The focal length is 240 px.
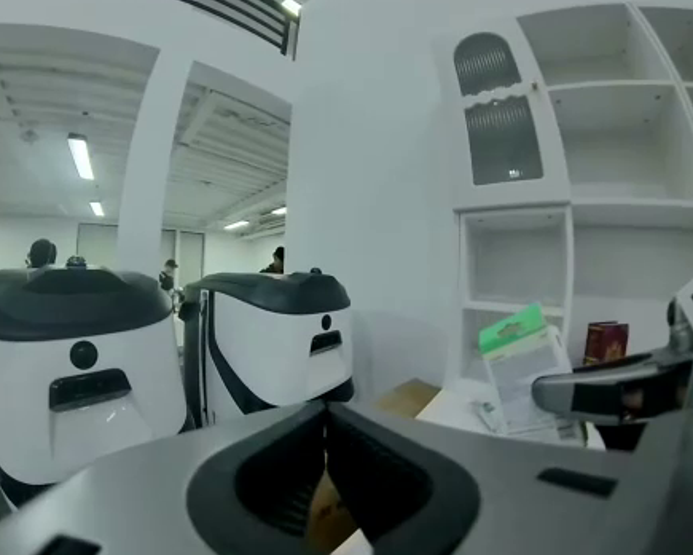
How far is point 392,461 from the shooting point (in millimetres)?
66

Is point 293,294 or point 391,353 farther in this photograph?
point 391,353

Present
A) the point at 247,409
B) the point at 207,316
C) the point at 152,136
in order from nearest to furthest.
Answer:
the point at 247,409 < the point at 207,316 < the point at 152,136

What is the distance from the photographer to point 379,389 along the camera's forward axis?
3.563ft

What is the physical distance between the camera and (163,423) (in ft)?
1.389

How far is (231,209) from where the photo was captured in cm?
453.1

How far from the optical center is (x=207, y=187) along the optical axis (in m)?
3.560

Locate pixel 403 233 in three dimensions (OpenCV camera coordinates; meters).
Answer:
(0.251, -0.191, 1.037)

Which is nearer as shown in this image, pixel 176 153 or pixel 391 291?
pixel 391 291

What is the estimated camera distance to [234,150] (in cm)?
251.2

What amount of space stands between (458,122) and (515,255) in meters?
0.467

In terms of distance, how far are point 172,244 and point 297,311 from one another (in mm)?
5929

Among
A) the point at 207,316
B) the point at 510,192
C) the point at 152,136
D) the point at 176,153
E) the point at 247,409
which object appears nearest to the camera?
the point at 510,192

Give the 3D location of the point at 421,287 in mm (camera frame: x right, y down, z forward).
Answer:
(311, 42, 984)

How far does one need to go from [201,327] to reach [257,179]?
130.10 inches

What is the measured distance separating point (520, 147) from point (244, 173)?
3.514m

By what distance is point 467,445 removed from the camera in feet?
0.213

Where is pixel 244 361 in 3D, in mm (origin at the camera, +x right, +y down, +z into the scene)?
(-308, 256, 670)

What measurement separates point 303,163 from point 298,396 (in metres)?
1.392

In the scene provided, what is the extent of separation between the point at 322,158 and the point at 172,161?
232.9 centimetres

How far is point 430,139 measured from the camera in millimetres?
935

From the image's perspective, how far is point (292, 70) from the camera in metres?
1.563
